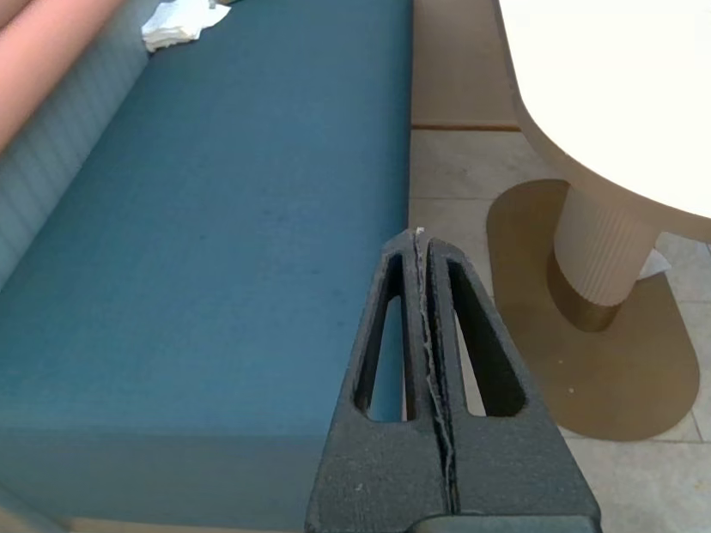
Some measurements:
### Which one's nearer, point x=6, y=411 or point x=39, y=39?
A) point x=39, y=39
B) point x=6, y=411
B

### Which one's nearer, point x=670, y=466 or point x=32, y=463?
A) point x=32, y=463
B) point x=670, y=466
A

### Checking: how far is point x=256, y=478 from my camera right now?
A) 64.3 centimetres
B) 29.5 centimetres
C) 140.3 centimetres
A

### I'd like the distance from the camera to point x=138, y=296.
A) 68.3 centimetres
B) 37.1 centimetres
A

